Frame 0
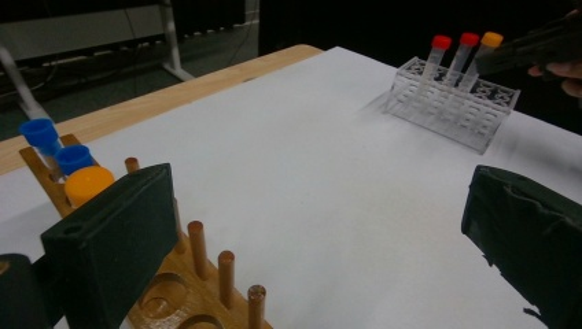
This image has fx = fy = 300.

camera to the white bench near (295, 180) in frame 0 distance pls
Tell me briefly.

34.1 centimeters from the camera.

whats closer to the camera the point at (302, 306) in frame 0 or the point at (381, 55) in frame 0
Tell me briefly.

Looks like the point at (302, 306) in frame 0.

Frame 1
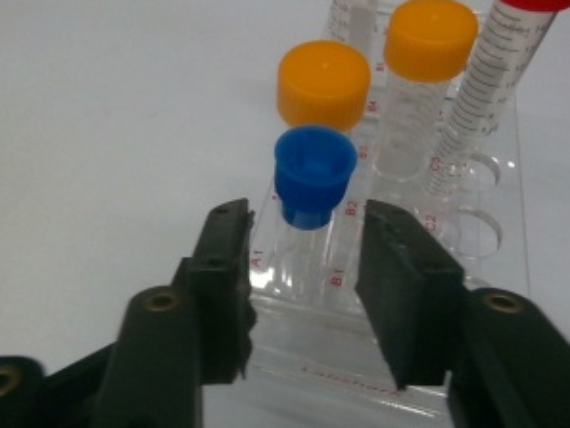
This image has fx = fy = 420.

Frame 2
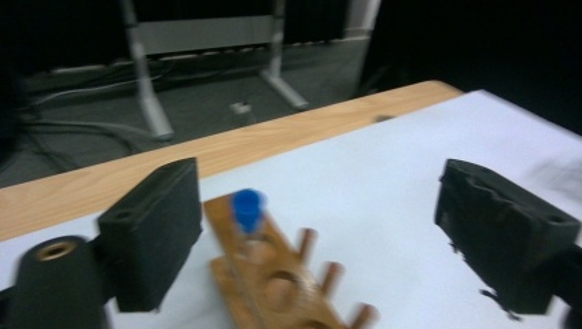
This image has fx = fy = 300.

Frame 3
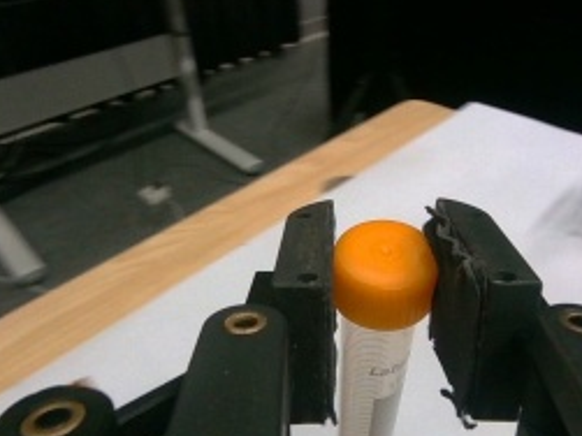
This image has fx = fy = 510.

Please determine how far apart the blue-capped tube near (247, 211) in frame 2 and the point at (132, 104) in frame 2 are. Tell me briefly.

Roughly 165.9 centimeters in a straight line.

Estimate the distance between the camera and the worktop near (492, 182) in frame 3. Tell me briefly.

Roughly 51.4 centimeters from the viewpoint.

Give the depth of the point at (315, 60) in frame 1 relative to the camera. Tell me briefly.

Roughly 9.3 centimeters from the viewpoint.

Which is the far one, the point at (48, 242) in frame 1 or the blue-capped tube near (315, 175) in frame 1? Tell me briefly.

The point at (48, 242) in frame 1.

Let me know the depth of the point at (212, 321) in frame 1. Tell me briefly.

Depth: 7.4 centimeters.

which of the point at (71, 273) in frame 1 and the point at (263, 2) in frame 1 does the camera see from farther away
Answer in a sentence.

The more distant is the point at (263, 2) in frame 1.

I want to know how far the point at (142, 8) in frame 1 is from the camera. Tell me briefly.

Somewhere near 32.7 centimeters.

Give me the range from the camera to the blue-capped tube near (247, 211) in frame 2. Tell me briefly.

About 14.6 centimeters from the camera.

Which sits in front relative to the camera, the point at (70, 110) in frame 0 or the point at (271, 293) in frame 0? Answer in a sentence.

The point at (271, 293) in frame 0 is nearer the lens.

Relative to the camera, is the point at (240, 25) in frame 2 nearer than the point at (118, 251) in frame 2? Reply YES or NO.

NO

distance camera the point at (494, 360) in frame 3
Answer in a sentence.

It's roughly 7.2 centimeters from the lens.

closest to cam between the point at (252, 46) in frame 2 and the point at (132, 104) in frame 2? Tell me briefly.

Should be the point at (132, 104) in frame 2.

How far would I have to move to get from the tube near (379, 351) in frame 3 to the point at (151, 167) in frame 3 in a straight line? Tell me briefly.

About 179.8 centimeters apart.

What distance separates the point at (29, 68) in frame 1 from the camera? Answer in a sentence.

The depth is 28.8 centimeters.

